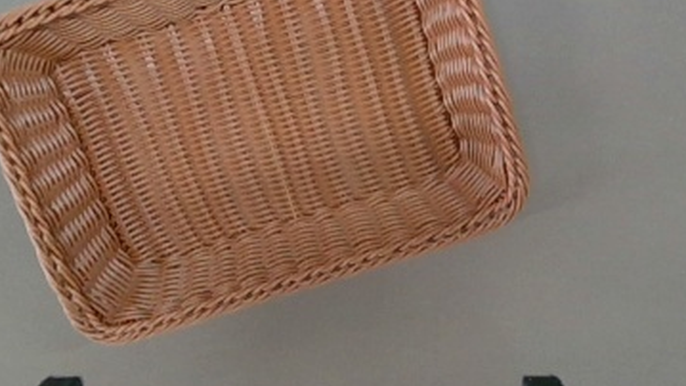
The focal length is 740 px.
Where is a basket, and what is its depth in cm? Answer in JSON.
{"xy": [234, 125], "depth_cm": 56.1}
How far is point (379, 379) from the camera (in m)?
0.60
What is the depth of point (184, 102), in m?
0.56
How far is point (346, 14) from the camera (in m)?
0.55
